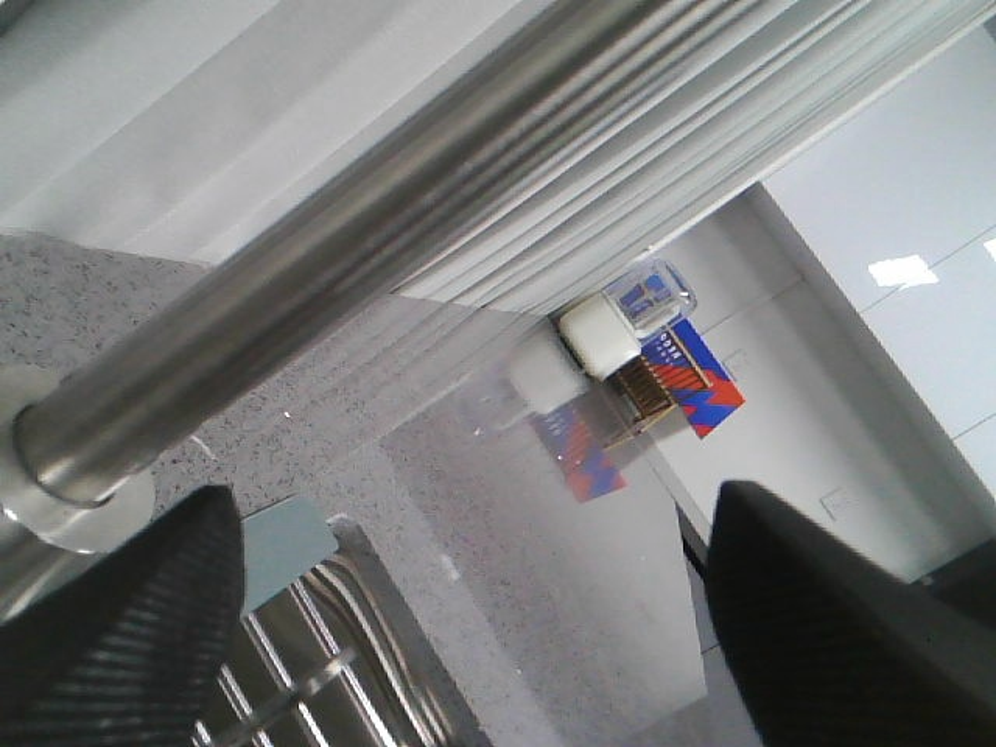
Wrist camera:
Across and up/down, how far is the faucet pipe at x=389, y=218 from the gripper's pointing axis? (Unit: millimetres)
left 14, up 44
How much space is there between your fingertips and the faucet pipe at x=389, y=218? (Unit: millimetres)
54
